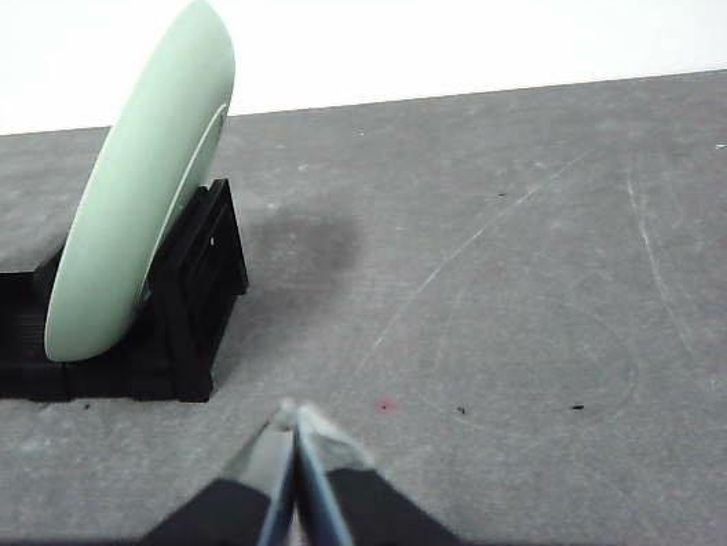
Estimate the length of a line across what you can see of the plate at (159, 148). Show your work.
Real span ≈ 17.7 cm
Edges: (52, 359), (224, 27)
Span in pixels = √((224 - 52)² + (359 - 27)²) = 374 px
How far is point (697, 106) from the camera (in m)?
0.599
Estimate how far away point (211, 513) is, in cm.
8.5
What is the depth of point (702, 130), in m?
0.552
